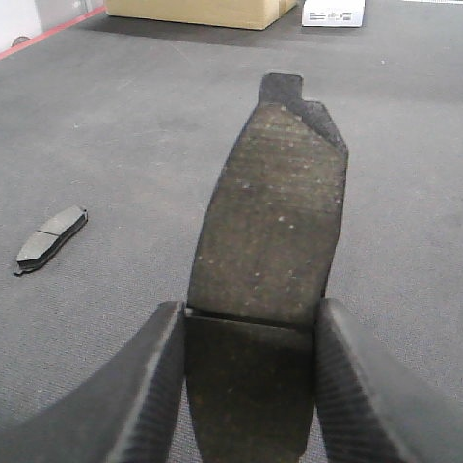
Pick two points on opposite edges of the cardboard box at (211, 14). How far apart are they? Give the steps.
Real span ~ 46.4 cm
Edges: (109, 14), (283, 14)
Span in pixels = 283 - 109 = 174 px
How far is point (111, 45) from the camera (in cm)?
110.2
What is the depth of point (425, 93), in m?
0.825
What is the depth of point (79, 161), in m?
0.689
